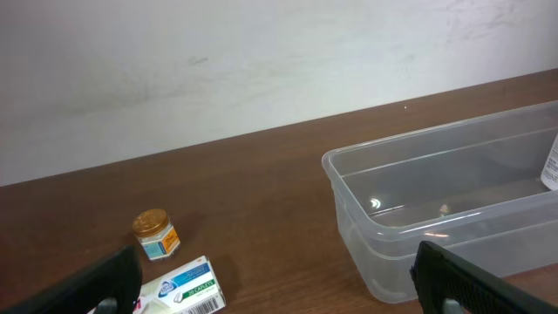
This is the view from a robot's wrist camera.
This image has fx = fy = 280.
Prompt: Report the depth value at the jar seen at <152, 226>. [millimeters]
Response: 315 millimeters.

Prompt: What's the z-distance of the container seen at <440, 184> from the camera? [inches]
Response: 13.6 inches.

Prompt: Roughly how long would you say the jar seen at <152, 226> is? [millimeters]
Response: 58 millimeters.

